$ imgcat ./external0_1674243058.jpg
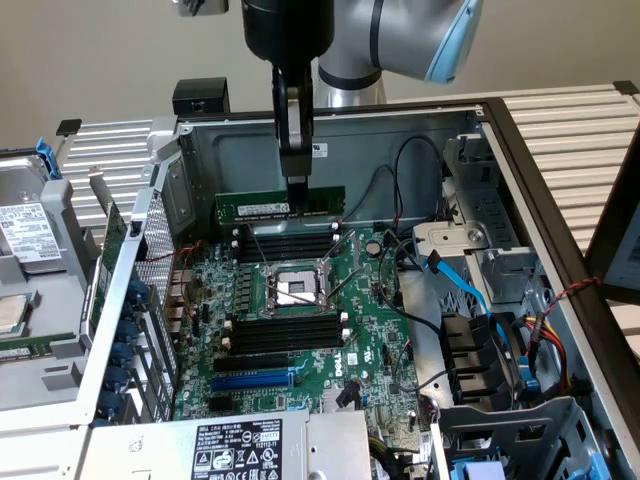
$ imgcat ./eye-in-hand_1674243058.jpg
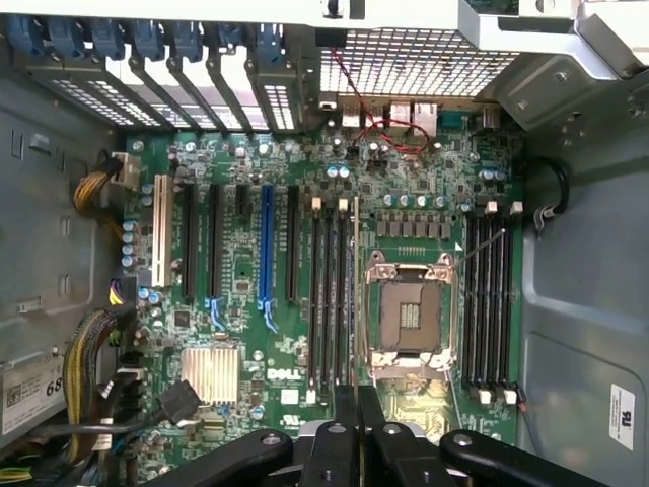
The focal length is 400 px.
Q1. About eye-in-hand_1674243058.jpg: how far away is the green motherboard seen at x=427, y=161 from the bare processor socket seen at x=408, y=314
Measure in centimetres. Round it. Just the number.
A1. 12

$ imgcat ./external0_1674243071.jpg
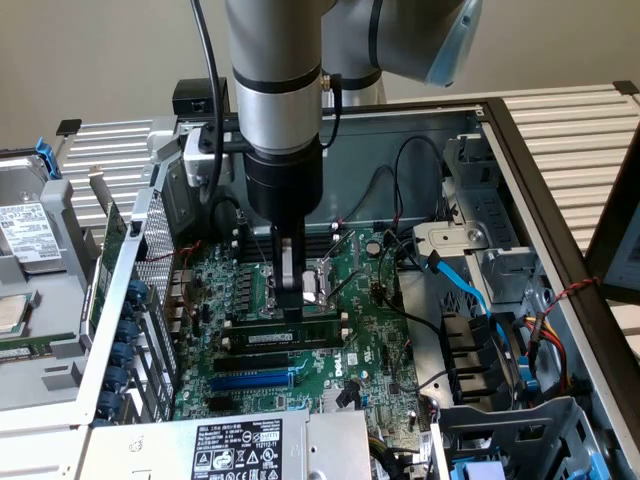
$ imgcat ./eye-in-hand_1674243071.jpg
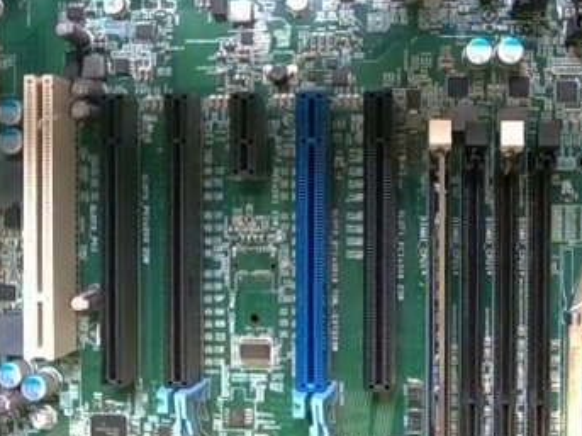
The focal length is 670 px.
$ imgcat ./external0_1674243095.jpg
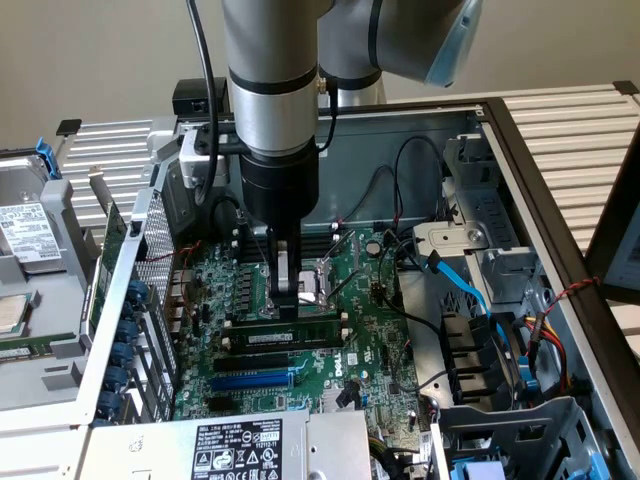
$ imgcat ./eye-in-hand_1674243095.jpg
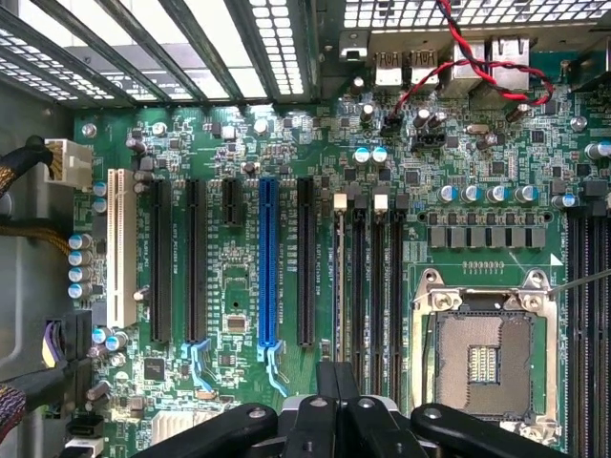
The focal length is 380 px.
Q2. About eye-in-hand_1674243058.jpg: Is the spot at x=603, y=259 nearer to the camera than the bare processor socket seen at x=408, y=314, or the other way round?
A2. spot at x=603, y=259

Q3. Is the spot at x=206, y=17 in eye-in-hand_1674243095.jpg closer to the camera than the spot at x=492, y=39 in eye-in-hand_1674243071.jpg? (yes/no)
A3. yes

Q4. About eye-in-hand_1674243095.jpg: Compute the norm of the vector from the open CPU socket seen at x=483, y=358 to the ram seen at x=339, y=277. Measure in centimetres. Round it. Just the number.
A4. 9

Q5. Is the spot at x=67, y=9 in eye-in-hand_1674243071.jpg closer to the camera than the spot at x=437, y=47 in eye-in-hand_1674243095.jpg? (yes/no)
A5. no

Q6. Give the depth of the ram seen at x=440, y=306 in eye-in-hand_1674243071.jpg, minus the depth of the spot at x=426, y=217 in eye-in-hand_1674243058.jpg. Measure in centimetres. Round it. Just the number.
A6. -12

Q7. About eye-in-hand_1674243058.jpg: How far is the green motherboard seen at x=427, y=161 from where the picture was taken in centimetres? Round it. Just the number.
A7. 32

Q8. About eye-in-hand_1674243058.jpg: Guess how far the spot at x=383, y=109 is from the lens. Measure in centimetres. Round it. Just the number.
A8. 31

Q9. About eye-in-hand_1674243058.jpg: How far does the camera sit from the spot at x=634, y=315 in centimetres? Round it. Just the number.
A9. 21

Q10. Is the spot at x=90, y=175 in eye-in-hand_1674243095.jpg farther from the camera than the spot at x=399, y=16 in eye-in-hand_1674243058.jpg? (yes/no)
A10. yes

